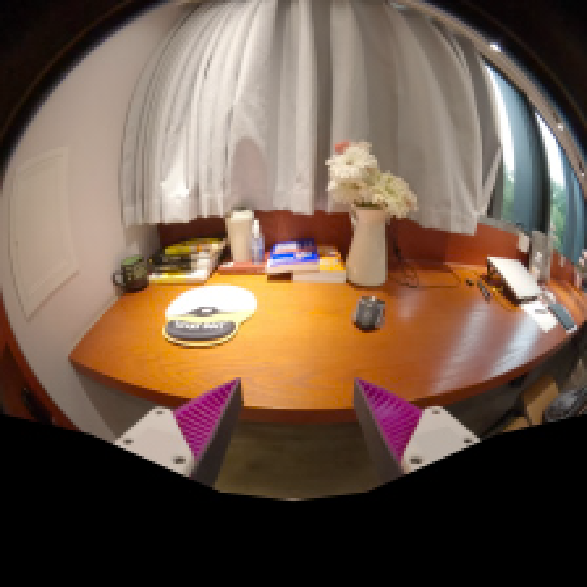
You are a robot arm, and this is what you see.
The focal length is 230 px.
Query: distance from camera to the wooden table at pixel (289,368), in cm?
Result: 37.5
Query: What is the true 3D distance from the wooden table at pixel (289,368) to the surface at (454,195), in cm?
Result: 73.0
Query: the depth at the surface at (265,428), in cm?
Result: 101.5
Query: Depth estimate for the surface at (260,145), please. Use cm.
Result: 55.3
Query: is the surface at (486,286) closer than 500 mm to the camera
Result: no
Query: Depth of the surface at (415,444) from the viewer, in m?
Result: 0.068
